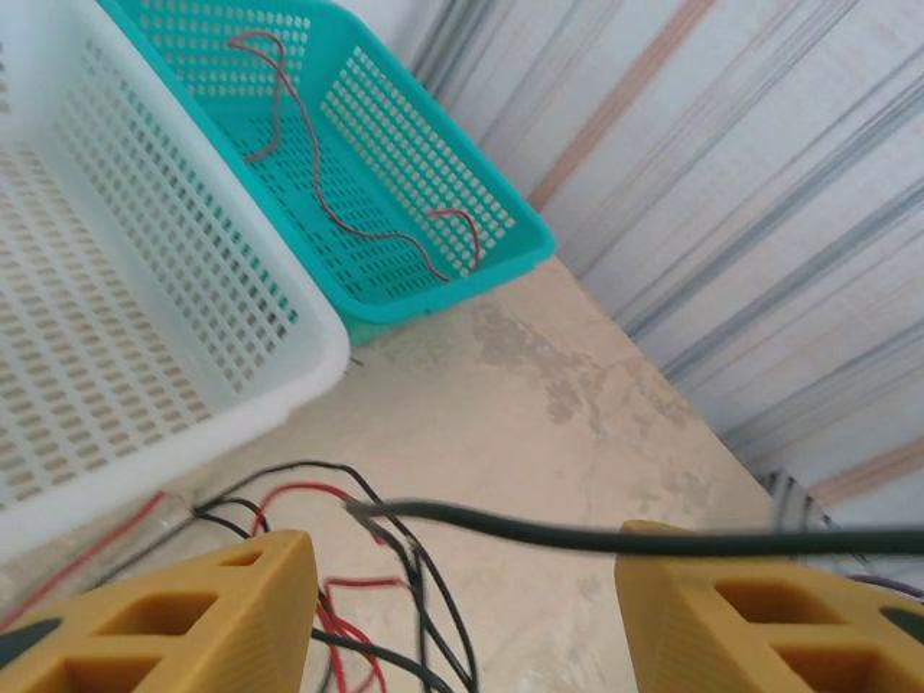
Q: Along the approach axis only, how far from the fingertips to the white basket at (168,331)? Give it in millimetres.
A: 265
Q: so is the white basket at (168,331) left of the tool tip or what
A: yes
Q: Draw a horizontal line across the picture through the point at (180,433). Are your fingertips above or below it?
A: below
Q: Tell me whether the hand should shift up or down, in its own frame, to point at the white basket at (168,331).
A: down
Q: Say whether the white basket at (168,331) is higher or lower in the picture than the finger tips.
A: higher
